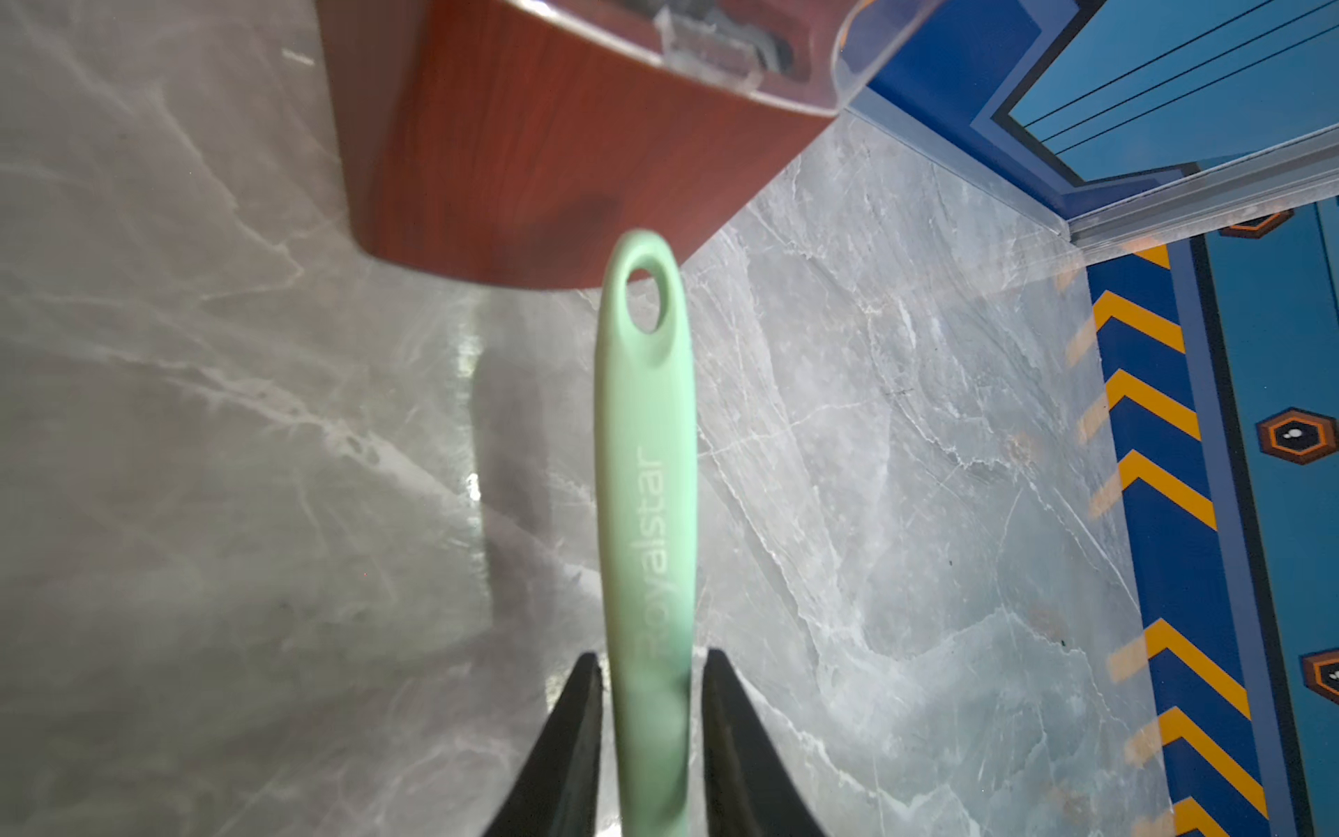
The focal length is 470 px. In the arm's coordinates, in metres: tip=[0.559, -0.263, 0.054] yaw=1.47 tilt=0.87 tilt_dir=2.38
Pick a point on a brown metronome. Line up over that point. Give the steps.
Brown metronome: at (545, 144)
Spot straight below the gripper: (581, 639)
Offset right in the picture ≈ -0.033 m
Offset up in the picture ≈ 0.089 m
Picture right, in the arm's axes = (cos(yaw), sin(yaw)) = (cos(1.47), sin(1.47)) = (0.101, 0.995)
Picture up, in the arm's axes = (-sin(yaw), cos(yaw)) = (-0.995, 0.101)
Move = offset right × picture right + offset up × picture up = -0.033 × (0.101, 0.995) + 0.089 × (-0.995, 0.101) = (-0.092, -0.024) m
Goal = tip + move = (0.559, -0.263) + (-0.092, -0.024) = (0.467, -0.287) m
Distance to move = √((-0.092)² + (-0.024)²) = 0.095 m
Lined up to begin with (within 0.02 m)? 0.095 ≥ 0.02, so no
